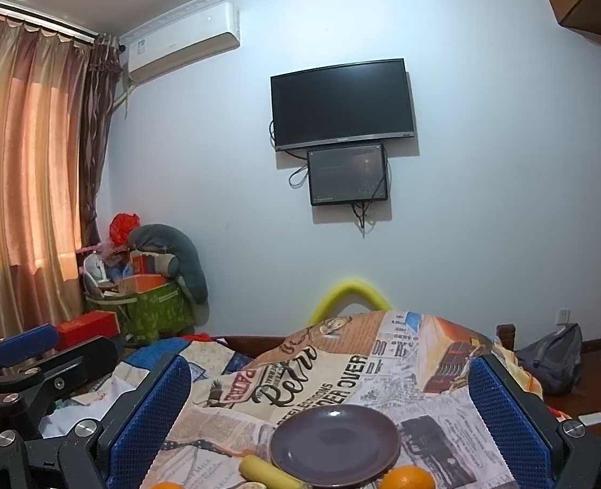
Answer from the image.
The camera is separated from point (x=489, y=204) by 4.9 ft.
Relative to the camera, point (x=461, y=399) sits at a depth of 1.7 ft.
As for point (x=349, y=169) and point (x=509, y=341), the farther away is point (x=349, y=169).
